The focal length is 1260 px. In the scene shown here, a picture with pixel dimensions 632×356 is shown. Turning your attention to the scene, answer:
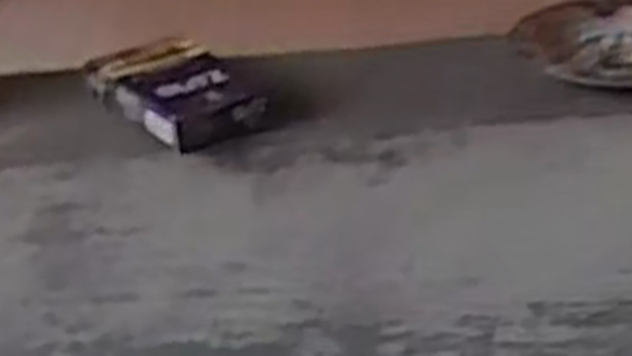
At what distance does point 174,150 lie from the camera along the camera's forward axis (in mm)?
571

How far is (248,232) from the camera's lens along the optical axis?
23.75 inches

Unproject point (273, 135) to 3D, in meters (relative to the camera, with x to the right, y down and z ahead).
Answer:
(-0.019, -0.020, 0.580)

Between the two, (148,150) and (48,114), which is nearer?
(148,150)

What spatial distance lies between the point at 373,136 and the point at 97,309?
0.529ft

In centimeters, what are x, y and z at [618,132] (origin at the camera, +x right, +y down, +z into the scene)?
(13.9, -2.1, 57.2)

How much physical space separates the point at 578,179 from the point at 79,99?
0.827 ft

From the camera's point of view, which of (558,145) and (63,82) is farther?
(63,82)

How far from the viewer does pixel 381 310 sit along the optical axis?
2.047ft

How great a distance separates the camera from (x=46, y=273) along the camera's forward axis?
616 millimetres

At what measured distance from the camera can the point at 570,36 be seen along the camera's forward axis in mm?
633

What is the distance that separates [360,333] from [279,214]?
7.9cm

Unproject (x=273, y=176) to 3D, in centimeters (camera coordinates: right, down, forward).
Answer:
(-2.0, -0.1, 58.9)

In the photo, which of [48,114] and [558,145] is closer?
[558,145]

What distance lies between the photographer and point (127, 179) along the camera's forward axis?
585 millimetres

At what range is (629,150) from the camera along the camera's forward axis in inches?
22.72

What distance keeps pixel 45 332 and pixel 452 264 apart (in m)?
0.20

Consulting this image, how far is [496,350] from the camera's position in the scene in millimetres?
632

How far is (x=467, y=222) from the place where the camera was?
59.5 centimetres

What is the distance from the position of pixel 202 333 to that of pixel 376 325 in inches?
3.40
